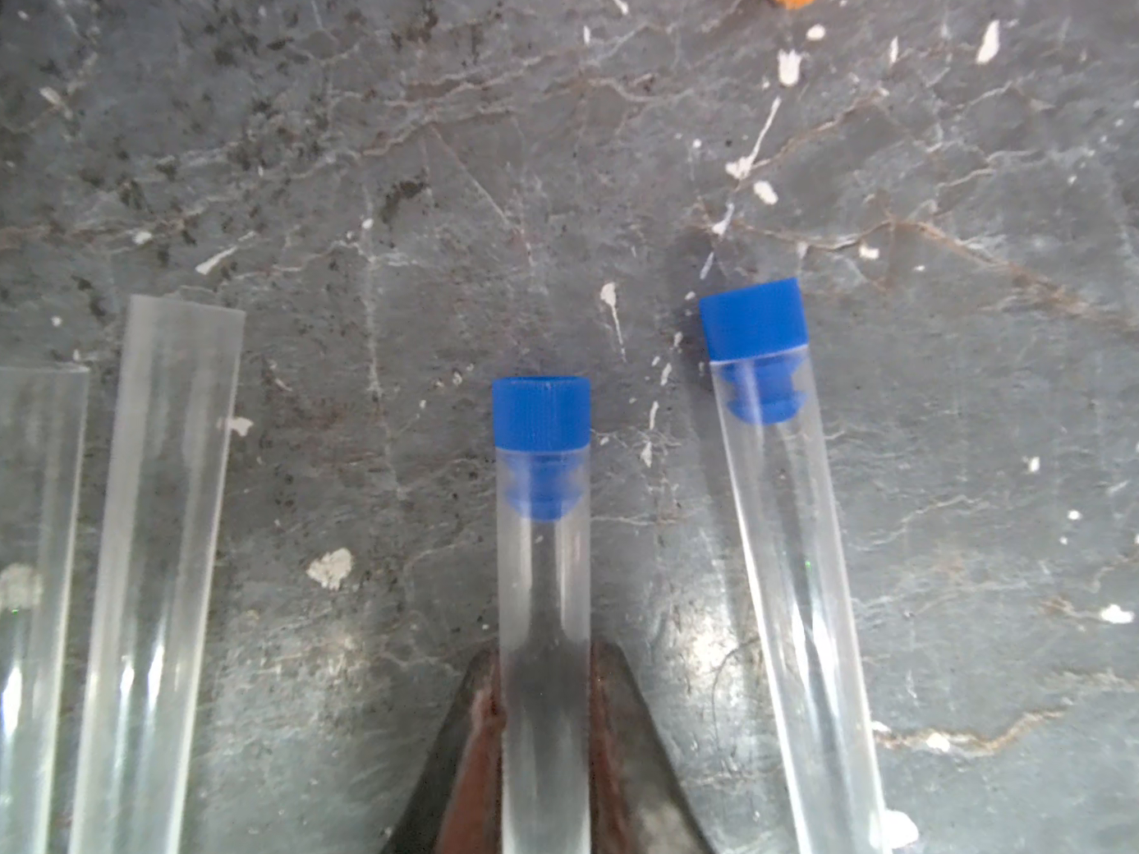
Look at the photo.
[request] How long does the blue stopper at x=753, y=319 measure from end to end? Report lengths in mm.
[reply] 15 mm
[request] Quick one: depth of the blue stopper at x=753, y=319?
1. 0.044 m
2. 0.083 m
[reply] 2
